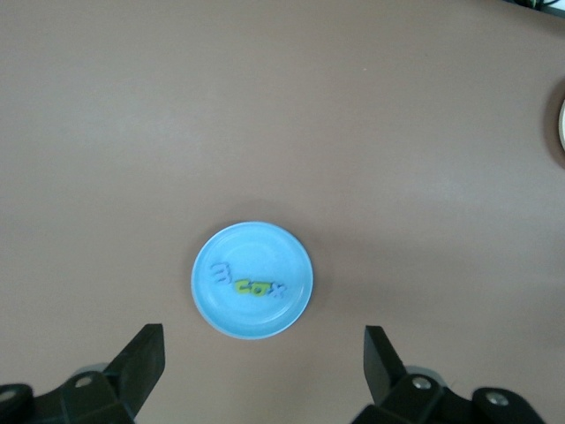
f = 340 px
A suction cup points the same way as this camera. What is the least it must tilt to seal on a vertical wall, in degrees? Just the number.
83
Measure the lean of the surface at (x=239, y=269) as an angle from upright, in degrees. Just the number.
89
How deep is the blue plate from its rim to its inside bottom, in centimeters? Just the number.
1.9
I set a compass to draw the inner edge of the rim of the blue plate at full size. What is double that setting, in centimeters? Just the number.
18.9
